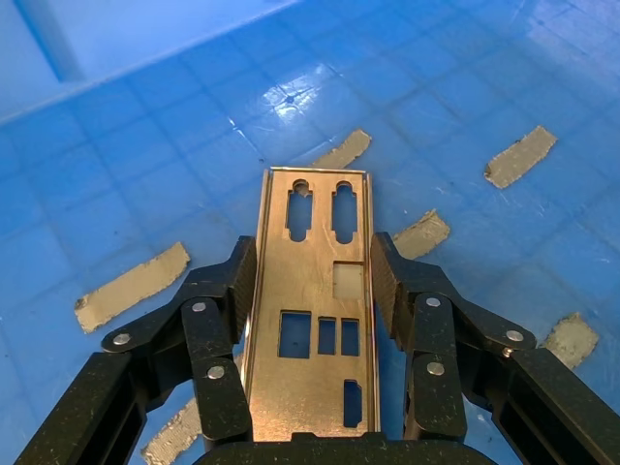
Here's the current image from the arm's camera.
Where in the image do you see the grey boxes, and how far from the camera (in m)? I can't tell, because I don't see any grey boxes.
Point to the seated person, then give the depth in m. I don't see a seated person.
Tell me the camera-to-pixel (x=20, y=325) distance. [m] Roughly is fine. 0.18 m.
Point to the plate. (x=318, y=290)
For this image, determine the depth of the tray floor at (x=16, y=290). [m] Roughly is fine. 0.18 m.
